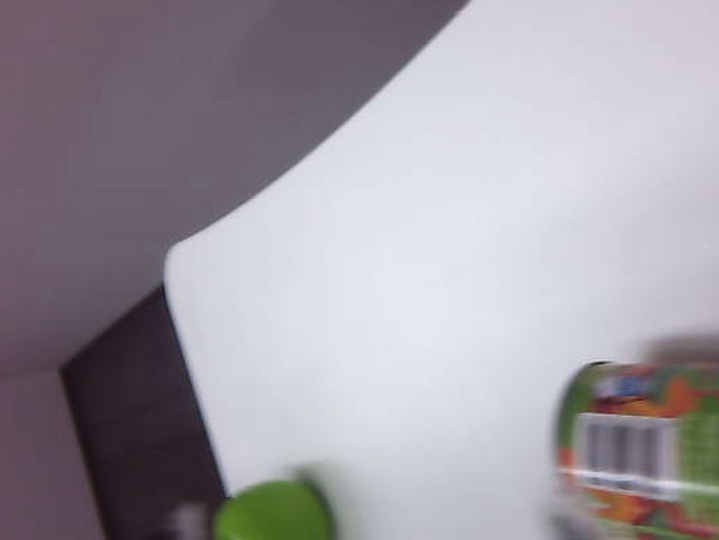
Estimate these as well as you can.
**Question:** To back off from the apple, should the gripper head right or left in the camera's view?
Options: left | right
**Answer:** right

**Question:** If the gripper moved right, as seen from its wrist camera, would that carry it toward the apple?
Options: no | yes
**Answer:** no

